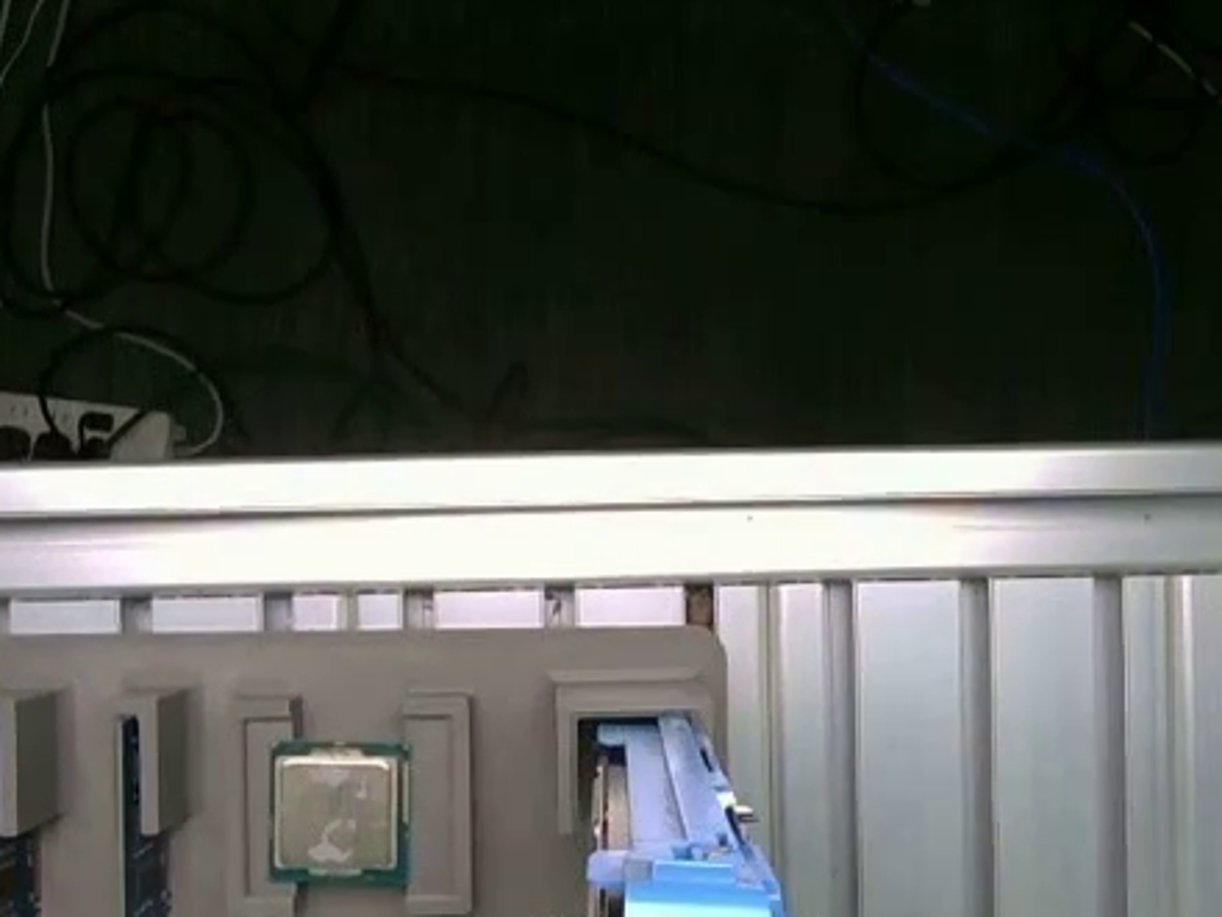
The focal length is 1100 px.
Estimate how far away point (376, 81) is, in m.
1.140
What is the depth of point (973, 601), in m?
0.319
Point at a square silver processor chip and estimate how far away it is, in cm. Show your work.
Position in the image: (337, 796)
Edges: (273, 814), (401, 814)
Size in the image = 401 - 273 = 128 px
Actual size ~ 3.4 cm
Distance from the camera = focal length * actual size / size in the image = 1100 * 3.4 / 128 = 29.2 cm
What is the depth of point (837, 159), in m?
1.158
